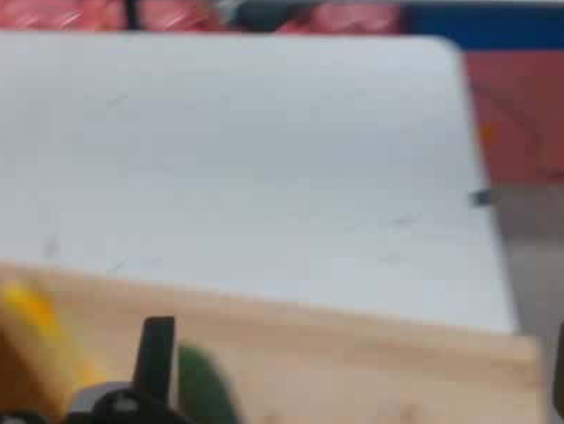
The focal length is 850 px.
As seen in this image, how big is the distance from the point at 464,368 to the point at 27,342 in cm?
31.5

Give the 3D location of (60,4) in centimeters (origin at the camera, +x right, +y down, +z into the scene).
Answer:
(-30.4, -28.5, 115.2)

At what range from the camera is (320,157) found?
763 mm

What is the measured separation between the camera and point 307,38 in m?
0.85

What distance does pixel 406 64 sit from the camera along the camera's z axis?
0.83m

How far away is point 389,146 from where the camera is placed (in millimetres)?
773

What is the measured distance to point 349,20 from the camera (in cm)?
101.6

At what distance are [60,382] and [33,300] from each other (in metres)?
0.10

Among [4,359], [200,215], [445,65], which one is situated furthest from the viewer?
[445,65]

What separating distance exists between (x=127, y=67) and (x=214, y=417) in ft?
1.27

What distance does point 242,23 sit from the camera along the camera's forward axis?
972 mm

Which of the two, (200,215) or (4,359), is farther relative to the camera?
(200,215)

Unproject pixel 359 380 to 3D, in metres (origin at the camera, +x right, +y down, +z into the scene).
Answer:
(0.056, 0.123, 0.635)

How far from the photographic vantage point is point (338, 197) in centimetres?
73.8

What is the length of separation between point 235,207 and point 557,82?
0.87 meters

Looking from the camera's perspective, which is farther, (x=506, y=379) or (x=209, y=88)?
(x=209, y=88)

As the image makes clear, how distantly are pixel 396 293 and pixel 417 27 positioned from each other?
0.62 m

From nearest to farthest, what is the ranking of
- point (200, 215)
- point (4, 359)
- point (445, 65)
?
point (4, 359) < point (200, 215) < point (445, 65)

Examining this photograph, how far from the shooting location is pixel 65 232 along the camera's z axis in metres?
0.70

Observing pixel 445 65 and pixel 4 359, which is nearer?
pixel 4 359

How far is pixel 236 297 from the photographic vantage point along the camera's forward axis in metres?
0.67

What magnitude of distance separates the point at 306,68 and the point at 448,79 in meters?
0.14

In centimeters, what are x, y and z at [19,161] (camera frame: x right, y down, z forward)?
(-23.4, -4.5, 74.7)
